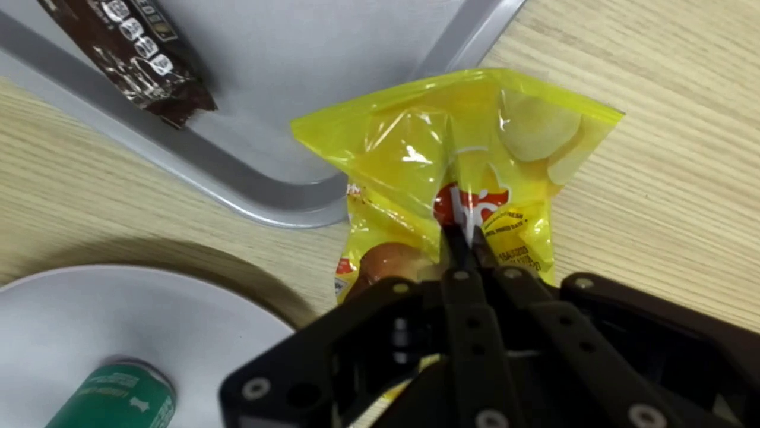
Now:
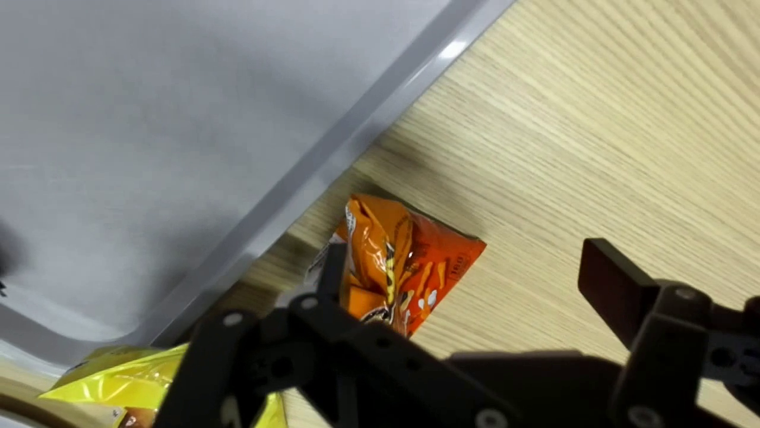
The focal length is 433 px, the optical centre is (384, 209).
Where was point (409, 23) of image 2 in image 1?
out of view
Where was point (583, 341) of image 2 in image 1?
out of view
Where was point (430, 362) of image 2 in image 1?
on the gripper
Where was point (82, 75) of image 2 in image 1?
out of view
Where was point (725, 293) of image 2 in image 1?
out of view
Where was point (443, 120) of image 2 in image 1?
out of view
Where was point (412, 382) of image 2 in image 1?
on the gripper
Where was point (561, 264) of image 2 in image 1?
out of view
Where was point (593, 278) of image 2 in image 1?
on the gripper
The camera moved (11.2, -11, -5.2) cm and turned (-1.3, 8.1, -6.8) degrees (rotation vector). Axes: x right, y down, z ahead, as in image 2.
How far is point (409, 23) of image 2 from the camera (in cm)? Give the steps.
Match in image 1: out of view, so can't triangulate
Depth by eye ≈ 22.3 cm
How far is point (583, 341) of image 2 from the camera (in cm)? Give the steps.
Match in image 1: out of view, so can't triangulate
Depth by eye ≈ 33.6 cm
